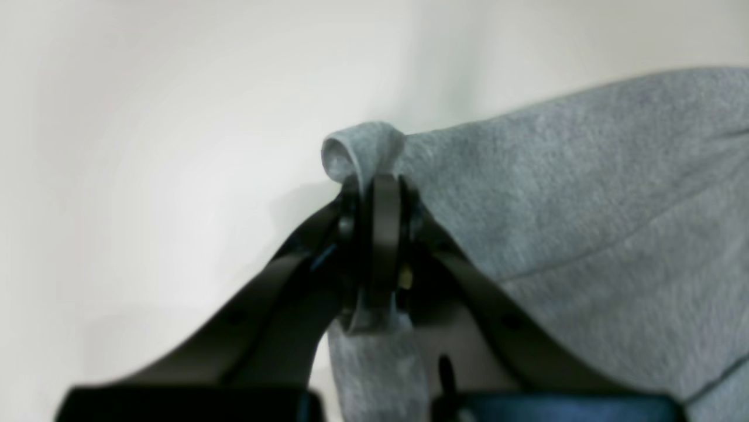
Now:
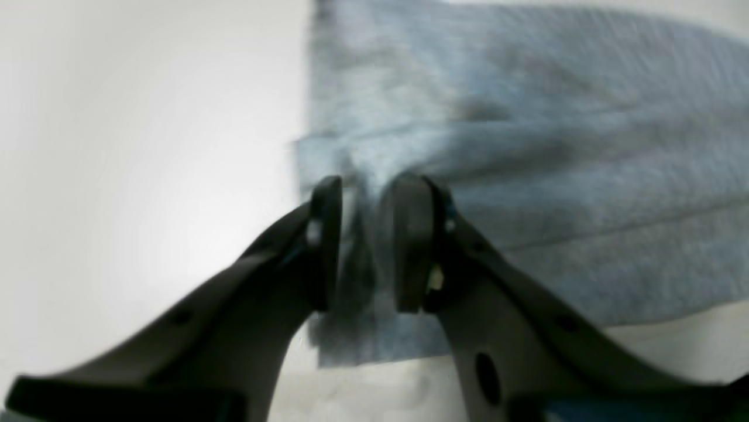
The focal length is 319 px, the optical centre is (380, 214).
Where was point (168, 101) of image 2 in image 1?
out of view
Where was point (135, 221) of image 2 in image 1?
out of view
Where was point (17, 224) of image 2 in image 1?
out of view
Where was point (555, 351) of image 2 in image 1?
on the gripper
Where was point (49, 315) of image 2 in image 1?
out of view
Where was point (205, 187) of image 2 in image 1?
out of view
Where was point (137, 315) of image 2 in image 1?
out of view
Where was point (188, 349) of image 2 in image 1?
on the gripper
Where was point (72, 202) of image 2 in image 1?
out of view
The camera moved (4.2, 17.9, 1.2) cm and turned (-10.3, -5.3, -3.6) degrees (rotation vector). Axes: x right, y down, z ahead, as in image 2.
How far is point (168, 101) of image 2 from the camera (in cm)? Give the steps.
Same point in image 1: out of view, so can't triangulate
Estimated depth ~ 16.3 cm
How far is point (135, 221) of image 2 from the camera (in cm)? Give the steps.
Same point in image 1: out of view, so can't triangulate
Estimated depth ~ 16.2 cm
